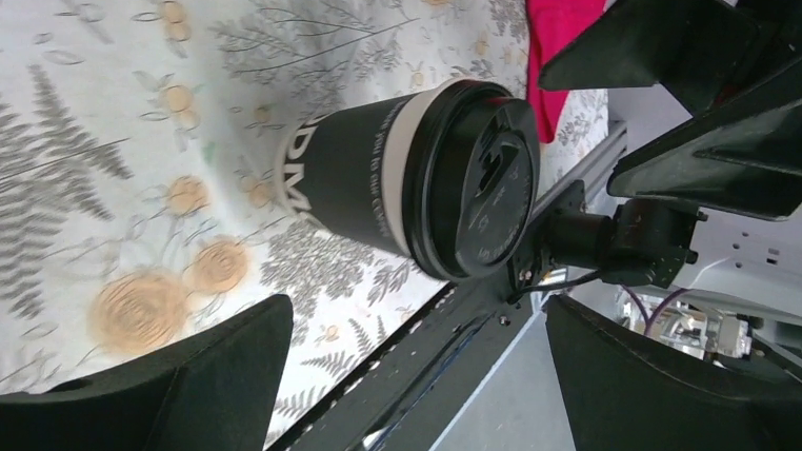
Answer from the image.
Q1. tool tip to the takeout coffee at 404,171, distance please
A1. 5.2 centimetres.

